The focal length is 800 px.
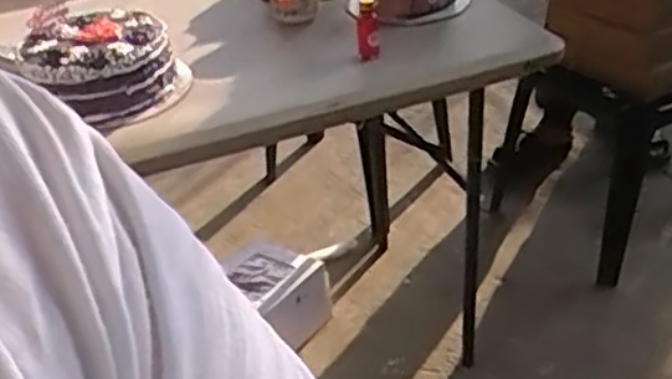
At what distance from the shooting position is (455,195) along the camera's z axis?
6.657ft

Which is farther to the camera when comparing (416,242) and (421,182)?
(421,182)

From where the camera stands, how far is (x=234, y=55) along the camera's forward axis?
126.8 centimetres

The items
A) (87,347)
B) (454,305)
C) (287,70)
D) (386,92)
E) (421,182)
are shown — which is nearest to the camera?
(87,347)

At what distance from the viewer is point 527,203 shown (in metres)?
1.97

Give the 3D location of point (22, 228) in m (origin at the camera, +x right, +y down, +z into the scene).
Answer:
(-0.071, 0.009, 0.182)

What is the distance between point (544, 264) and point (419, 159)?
417 millimetres

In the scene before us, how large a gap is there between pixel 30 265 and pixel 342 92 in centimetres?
97.7

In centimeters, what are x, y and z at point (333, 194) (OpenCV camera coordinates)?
(-0.6, 1.3, 204.6)

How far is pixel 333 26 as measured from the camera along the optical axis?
127.2cm

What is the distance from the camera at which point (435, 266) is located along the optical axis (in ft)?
5.90

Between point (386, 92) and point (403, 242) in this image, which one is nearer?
point (386, 92)

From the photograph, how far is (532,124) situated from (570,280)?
0.64 m

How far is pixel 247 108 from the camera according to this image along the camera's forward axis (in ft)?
3.87

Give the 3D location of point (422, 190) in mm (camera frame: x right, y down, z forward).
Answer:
(219, 4, 2028)

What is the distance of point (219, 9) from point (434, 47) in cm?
39.3

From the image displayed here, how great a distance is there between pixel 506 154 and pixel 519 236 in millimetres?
209

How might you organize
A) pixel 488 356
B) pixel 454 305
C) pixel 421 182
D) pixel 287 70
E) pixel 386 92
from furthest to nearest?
pixel 421 182 > pixel 454 305 > pixel 488 356 > pixel 287 70 > pixel 386 92

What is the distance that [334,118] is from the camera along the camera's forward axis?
3.744 feet

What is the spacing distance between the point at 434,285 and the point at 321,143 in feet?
1.81

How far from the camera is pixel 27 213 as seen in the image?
0.600 ft

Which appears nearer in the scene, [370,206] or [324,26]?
[324,26]

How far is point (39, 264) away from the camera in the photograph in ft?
0.59
